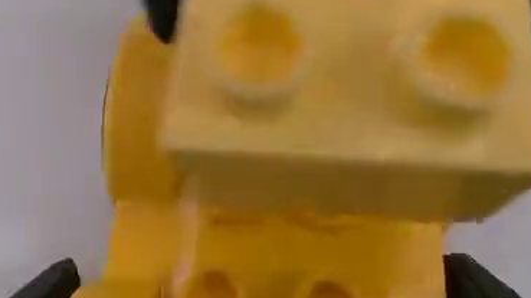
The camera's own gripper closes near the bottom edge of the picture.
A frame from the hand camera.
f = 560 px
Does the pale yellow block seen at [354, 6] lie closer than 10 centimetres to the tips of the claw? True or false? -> True
